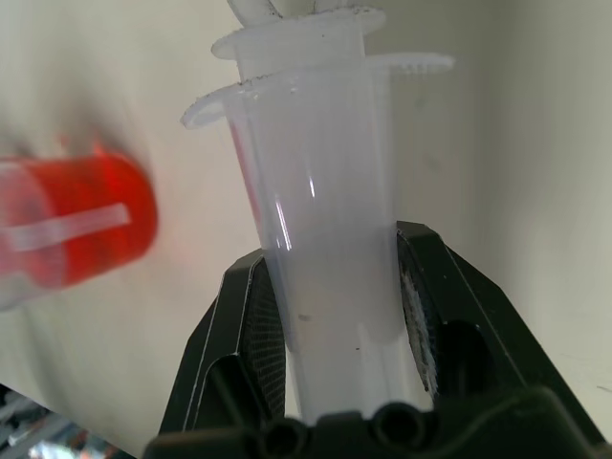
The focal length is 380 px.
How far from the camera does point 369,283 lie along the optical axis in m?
0.083

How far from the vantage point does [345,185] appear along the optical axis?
0.076 m

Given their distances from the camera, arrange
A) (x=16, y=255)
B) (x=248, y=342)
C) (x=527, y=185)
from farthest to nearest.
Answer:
(x=16, y=255) → (x=527, y=185) → (x=248, y=342)

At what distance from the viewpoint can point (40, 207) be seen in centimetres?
16.7

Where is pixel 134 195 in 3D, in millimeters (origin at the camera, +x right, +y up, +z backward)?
(-89, 18, -201)

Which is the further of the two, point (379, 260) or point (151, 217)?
point (151, 217)

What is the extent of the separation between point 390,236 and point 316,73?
0.121ft

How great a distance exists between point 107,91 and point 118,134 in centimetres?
2.4

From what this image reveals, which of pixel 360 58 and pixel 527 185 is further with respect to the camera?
pixel 527 185

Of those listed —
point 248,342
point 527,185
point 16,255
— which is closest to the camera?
point 248,342

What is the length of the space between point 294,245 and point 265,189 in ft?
0.042

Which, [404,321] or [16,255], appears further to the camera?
[16,255]

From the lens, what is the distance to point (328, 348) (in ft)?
0.287

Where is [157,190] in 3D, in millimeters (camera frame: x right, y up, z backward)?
(-79, 21, -208)

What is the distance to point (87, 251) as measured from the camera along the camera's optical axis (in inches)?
7.36

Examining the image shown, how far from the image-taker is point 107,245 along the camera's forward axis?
0.639ft

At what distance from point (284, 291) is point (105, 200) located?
0.477 feet

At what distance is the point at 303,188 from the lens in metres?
0.076

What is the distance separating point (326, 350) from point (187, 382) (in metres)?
0.037

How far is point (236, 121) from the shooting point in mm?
76

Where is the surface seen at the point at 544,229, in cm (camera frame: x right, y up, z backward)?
(7.2, 0.0, -11.1)

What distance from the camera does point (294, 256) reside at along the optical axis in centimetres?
8.0
